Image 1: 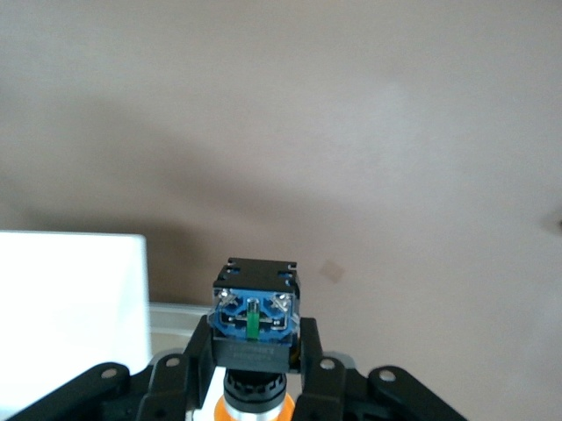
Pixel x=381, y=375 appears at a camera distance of 4.2 in.
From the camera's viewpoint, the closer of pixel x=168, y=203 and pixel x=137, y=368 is pixel x=137, y=368.
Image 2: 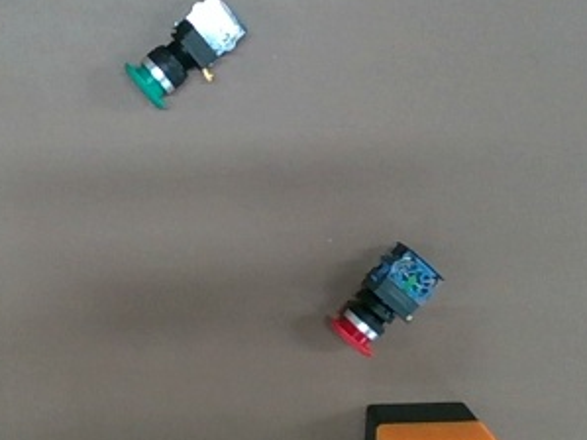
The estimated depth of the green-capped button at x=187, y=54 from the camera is 19.0 in.
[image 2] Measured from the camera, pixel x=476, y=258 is 22.5 in away.
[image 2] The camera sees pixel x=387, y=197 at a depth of 21.7 in.
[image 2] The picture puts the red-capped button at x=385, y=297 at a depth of 21.2 in.
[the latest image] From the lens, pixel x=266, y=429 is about 22.8 in away.
